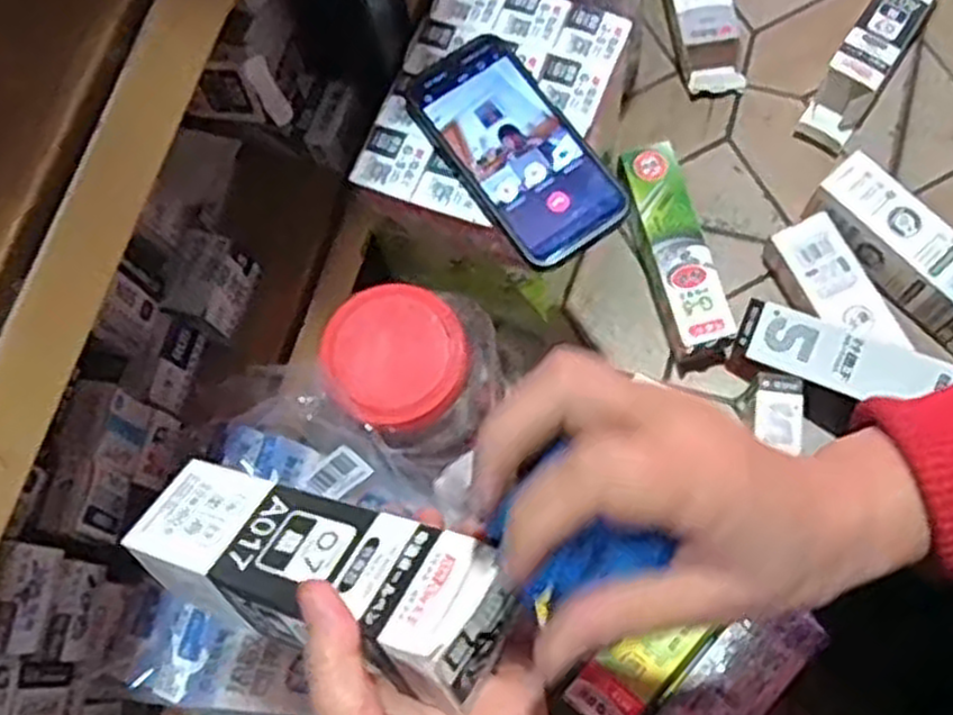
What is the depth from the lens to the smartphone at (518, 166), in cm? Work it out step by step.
Edges: (442, 58), (591, 246)
Real size across the line of sight ≈ 15.7 cm
Apparent size = √((591 − 442)² + (246 − 58)²) = 240 px
Focal length ≈ 860 px
Distance = focal length × real size / apparent size = 860 × 15.7 / 240 = 56.3 cm
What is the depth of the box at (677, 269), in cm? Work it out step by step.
Edges: (636, 149), (712, 364)
Real size across the line of sight ≈ 18.9 cm
Apparent size = √((712 − 636)² + (364 − 149)²) = 228 px
Distance = focal length × real size / apparent size = 860 × 18.9 / 228 = 71.3 cm
